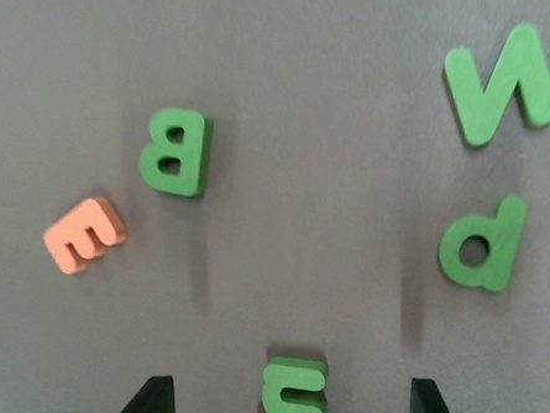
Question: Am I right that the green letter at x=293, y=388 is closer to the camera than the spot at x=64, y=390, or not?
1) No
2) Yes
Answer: 2

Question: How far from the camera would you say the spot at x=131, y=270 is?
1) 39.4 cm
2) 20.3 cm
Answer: 2

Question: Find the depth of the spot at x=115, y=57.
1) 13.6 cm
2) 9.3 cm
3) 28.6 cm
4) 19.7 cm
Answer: 4

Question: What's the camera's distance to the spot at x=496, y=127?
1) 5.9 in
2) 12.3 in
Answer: 1

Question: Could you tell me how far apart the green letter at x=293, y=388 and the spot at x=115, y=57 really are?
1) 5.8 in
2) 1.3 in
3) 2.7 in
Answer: 1

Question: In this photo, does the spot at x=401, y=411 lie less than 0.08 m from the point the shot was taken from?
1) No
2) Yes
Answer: 1

